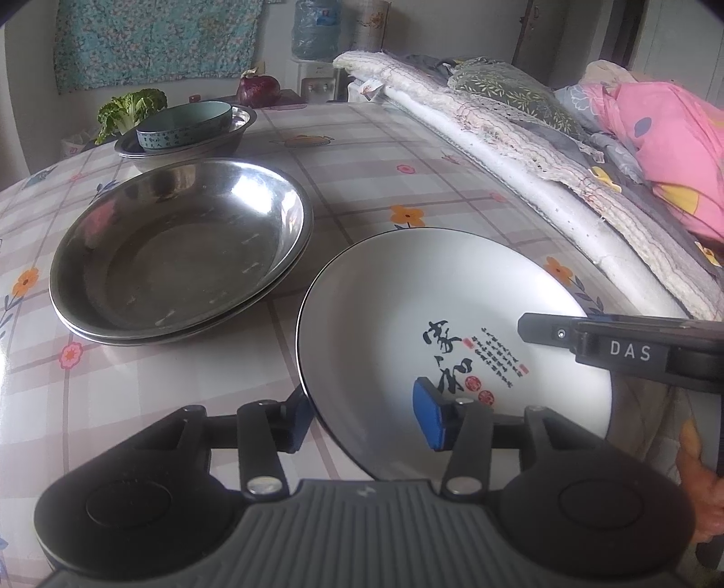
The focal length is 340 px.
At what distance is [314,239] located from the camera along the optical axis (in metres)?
0.255

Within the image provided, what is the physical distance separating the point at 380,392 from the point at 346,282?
2.55 inches

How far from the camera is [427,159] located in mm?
386

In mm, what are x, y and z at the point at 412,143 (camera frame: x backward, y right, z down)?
(-419, 65, -225)

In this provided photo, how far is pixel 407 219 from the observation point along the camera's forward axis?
0.953ft

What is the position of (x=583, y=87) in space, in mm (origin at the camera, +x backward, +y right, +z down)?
(-548, 523, -528)

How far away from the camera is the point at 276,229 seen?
0.238 m

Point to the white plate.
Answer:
(453, 317)

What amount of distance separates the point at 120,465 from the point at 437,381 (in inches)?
6.17

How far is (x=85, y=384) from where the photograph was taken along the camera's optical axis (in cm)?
14.8

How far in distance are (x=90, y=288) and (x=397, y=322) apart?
0.695ft

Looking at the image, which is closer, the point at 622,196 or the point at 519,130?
the point at 622,196

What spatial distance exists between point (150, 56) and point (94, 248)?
1.955m

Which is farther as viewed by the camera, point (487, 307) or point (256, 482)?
point (487, 307)

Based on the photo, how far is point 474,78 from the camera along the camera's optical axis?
486 millimetres

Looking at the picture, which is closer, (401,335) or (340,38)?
(401,335)

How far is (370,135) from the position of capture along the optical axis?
0.420 meters

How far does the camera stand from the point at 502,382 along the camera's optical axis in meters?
0.182
